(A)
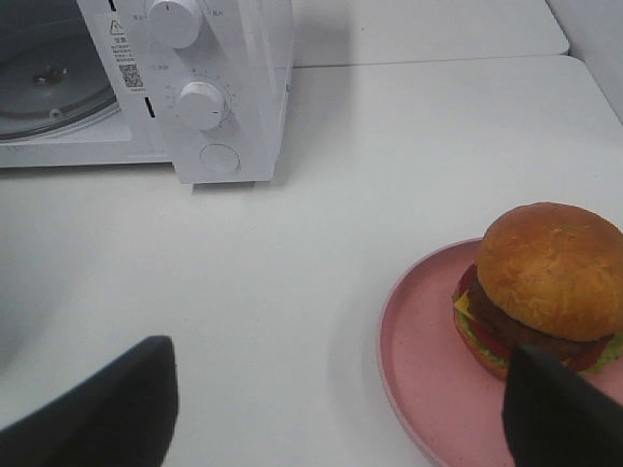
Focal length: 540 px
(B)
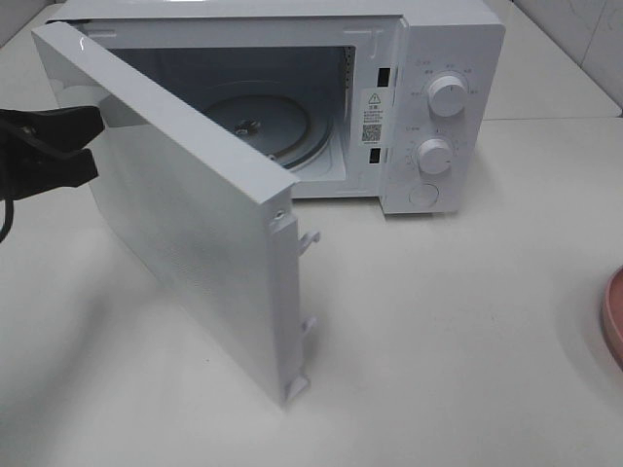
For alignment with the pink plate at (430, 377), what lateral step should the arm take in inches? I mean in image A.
right 2.5
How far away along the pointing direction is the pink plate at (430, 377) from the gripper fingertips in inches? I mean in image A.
8.2
